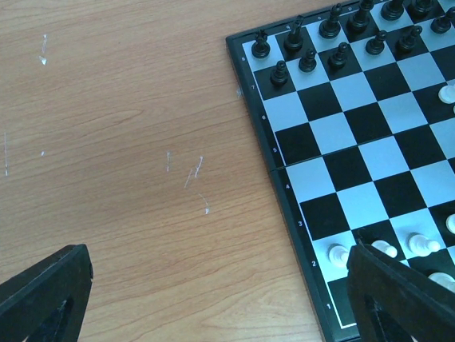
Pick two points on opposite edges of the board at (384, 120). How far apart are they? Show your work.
Real span ≈ 25.1 cm
Opposite edges: (347, 2), (432, 273)
Span in pixels = sqrt((432 - 347)^2 + (273 - 2)^2) = 284 px
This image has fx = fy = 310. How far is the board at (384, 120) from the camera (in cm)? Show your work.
Depth = focal length * real span / span in pixels = 310 * 25.1 / 284 = 27.4 cm
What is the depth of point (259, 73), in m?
0.293
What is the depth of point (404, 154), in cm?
25.8
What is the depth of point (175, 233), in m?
0.275
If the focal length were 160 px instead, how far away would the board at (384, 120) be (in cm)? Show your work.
Depth = focal length * real span / span in pixels = 160 * 25.1 / 284 = 14.1 cm
